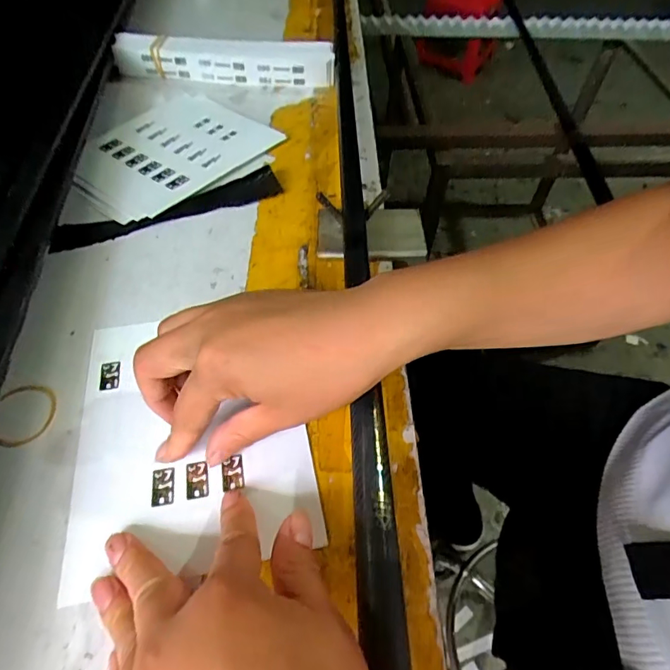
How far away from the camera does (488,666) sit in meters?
0.793

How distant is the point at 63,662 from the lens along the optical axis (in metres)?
0.202

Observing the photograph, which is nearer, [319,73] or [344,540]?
[344,540]

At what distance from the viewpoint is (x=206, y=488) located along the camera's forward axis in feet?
0.812

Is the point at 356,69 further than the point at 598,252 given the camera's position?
Yes

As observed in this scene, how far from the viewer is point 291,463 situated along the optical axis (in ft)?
0.838

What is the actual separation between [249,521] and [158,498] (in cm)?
6.1

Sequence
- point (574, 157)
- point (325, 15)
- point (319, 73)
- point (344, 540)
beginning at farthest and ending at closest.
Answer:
point (574, 157)
point (325, 15)
point (319, 73)
point (344, 540)

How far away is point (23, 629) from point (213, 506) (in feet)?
0.314

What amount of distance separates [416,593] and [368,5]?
2.230 meters

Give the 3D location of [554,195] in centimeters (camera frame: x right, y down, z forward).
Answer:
(66.4, -42.3, 139.1)

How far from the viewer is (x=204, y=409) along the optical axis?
21.6cm

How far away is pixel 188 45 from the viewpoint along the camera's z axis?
490 mm

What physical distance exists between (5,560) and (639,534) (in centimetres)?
39.1

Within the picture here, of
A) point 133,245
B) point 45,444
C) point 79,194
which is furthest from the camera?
point 79,194

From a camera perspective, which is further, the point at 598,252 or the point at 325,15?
the point at 325,15

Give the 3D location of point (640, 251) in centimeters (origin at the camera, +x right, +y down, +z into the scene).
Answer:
(16.3, -4.5, 24.4)

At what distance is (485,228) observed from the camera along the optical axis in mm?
1423

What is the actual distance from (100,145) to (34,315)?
0.207 m

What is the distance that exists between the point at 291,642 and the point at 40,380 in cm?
23.4

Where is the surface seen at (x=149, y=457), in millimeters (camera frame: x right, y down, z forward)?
(-104, 68, 256)

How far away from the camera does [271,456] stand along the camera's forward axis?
25.7cm

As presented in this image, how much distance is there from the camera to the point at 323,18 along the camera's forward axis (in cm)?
59.2
